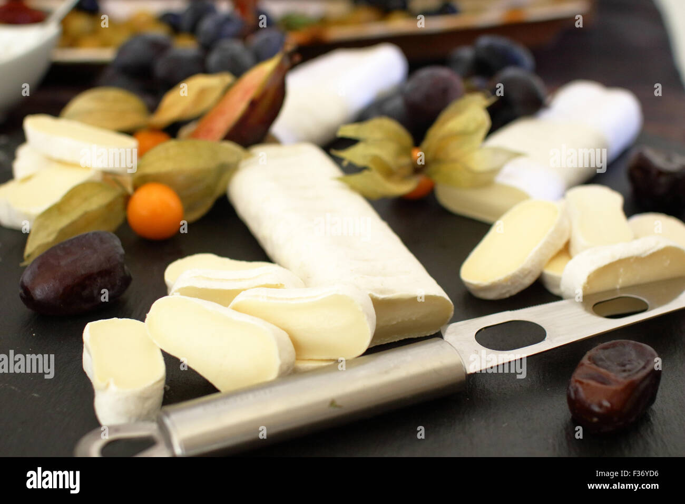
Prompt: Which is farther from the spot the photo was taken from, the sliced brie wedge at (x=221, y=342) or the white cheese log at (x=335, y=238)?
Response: The white cheese log.

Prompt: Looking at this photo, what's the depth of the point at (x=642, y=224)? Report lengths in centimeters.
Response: Around 44.8 cm.

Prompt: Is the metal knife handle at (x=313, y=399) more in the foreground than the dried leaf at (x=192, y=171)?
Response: Yes.

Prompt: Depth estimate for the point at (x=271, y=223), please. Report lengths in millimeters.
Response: Around 438 mm.

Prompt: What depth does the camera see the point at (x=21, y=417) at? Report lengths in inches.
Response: Around 14.0 in.

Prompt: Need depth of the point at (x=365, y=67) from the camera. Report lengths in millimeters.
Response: Around 602 mm.

